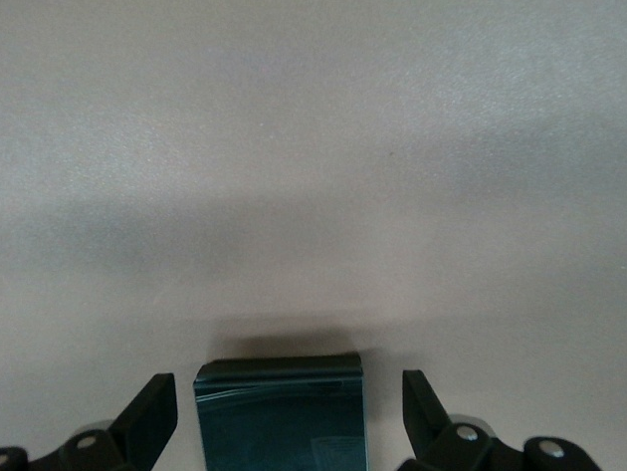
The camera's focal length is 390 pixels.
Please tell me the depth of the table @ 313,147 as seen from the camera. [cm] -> approx. 16.0 centimetres
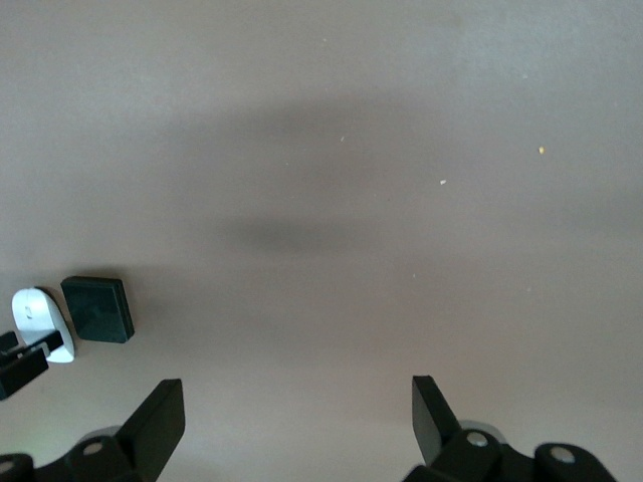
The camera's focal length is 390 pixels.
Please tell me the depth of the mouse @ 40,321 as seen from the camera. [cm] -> approx. 49.4 centimetres
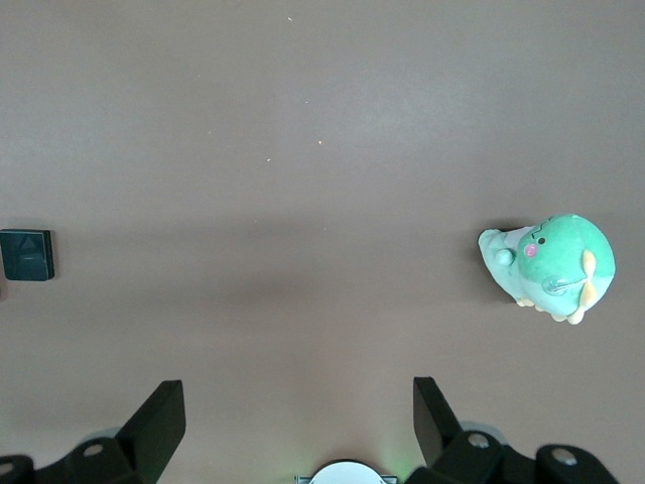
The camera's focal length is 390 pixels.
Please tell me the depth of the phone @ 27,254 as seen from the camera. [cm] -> approx. 63.2 centimetres
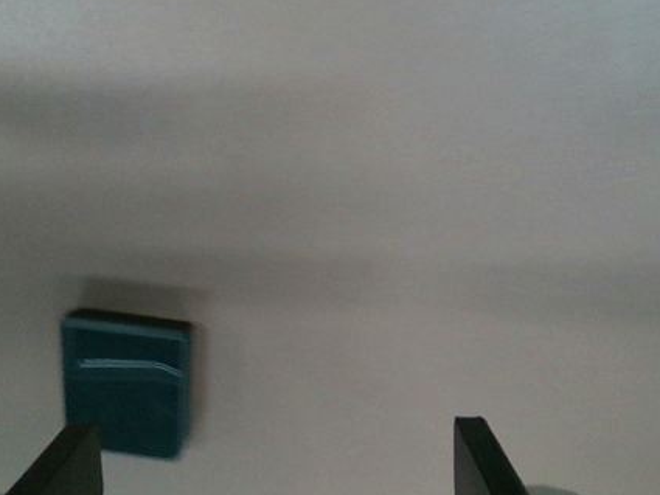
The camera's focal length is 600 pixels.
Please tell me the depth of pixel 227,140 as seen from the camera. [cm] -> approx. 30.7 centimetres
